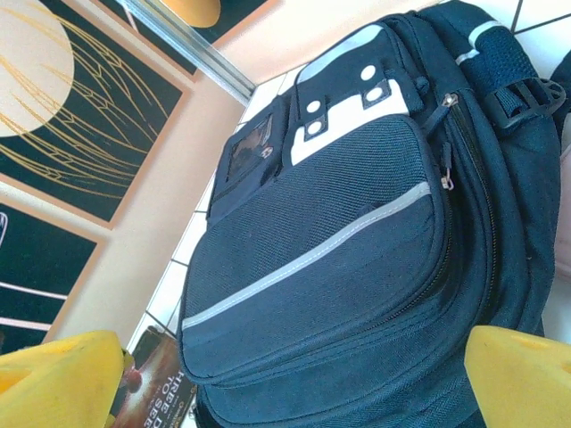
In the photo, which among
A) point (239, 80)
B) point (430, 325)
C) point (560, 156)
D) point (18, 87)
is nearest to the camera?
point (430, 325)

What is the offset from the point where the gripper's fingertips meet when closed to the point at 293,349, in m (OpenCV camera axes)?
(0.003, 0.043, 0.112)

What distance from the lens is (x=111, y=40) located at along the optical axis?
2.124 feet

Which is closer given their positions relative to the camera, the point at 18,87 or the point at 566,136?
the point at 566,136

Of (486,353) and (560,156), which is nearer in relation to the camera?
(486,353)

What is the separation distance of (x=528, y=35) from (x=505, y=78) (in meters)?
0.118

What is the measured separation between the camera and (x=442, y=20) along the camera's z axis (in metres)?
0.324

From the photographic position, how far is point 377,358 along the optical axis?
0.182m

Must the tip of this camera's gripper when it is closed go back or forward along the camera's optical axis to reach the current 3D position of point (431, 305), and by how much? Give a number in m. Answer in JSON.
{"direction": "forward", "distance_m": 0.078}

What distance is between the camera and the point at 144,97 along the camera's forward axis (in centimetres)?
68.9

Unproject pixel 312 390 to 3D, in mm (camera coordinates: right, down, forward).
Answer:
(16, 101, 203)

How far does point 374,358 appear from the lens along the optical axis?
18.3cm

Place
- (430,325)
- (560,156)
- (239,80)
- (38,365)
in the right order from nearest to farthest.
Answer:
(38,365) < (430,325) < (560,156) < (239,80)

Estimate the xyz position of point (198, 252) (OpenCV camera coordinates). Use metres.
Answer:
(-0.085, 0.034, 0.344)

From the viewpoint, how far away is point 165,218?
70.7 cm

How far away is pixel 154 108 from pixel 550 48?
2.091 feet

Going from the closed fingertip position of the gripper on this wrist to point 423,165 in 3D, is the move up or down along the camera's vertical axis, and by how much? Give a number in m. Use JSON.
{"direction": "up", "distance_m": 0.065}

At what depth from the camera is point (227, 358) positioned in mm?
241

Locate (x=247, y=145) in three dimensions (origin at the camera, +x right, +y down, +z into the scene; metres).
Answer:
(-0.046, -0.089, 0.435)

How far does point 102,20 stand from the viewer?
635 mm

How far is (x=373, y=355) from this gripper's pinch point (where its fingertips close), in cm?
10.8

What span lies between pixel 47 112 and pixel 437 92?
62.0 cm

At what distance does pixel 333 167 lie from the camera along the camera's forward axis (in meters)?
0.267

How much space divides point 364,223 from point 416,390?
0.093 metres

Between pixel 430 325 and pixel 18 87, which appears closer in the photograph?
pixel 430 325

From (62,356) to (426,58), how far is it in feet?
1.049

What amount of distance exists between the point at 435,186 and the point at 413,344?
8.3 cm
